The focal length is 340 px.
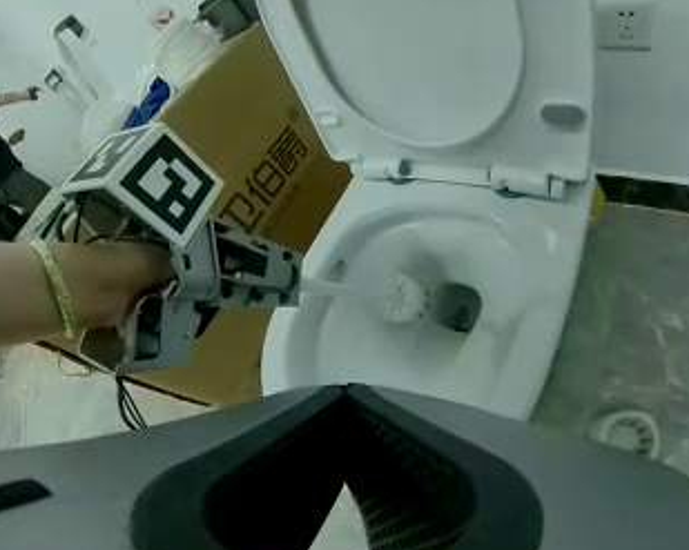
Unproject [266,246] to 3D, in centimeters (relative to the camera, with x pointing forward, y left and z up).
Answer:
(30.6, 7.2, 2.6)

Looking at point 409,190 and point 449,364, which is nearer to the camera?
point 409,190

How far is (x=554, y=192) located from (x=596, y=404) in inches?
18.22

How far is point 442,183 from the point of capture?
0.448m

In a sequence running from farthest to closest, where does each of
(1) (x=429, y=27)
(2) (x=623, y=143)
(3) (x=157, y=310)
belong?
(2) (x=623, y=143)
(1) (x=429, y=27)
(3) (x=157, y=310)

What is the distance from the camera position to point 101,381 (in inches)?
51.00

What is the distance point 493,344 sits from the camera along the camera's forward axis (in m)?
0.461

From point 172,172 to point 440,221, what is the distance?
1.270 ft

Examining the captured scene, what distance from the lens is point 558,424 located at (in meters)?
0.559

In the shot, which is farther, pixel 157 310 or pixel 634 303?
pixel 634 303

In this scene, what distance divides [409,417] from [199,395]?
0.658 m

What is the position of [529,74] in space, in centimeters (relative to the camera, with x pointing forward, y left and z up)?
(23.9, -16.3, 17.0)

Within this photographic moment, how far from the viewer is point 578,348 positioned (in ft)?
1.966

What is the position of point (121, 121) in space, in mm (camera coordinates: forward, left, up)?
(560, 452, 295)

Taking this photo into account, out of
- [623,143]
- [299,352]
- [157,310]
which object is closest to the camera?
[157,310]

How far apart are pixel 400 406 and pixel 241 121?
591 millimetres

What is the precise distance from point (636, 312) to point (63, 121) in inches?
149.46

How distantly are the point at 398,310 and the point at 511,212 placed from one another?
0.229 metres

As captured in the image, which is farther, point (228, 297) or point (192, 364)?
point (192, 364)

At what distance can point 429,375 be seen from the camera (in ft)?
1.745

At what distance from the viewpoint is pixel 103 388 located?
1.266m

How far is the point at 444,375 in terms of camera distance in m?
0.522

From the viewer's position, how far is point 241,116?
550mm
